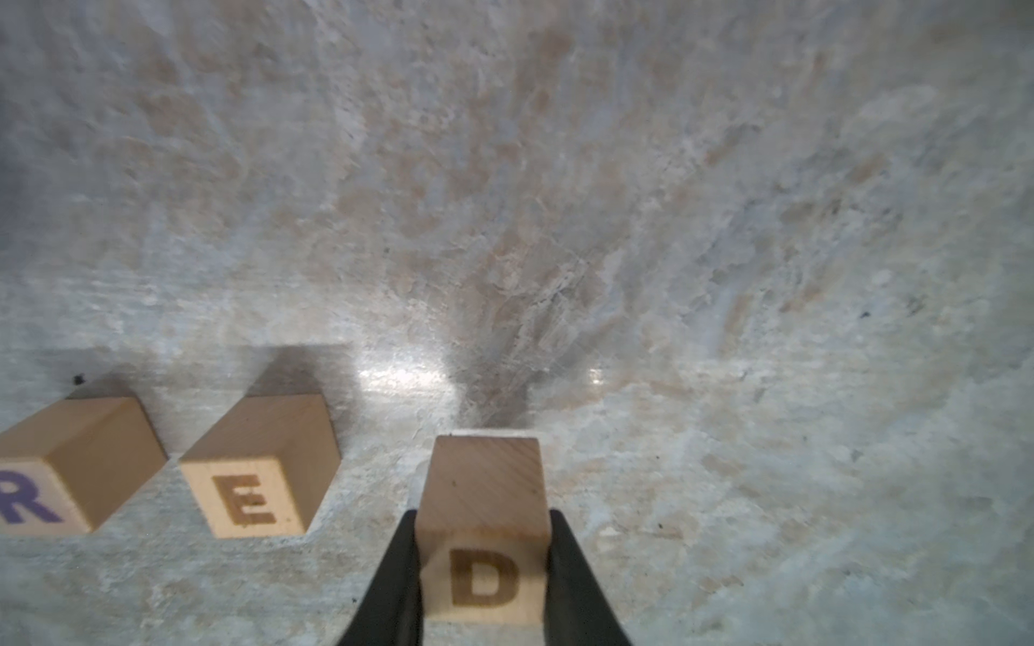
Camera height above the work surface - 0.107 metres
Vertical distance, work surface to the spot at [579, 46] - 0.000 metres
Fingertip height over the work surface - 0.040 metres
